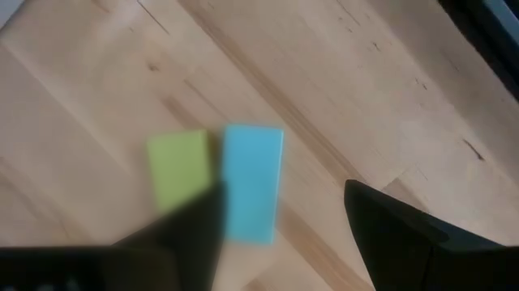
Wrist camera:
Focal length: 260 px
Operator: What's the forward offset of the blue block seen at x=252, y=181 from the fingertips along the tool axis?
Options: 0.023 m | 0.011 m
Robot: 0.023 m
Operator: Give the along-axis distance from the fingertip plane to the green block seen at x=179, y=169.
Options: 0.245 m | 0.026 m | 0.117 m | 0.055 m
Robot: 0.026 m
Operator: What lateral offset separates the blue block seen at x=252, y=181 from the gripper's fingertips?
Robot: Left by 0.017 m.
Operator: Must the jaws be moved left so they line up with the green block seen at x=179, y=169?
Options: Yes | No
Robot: Yes
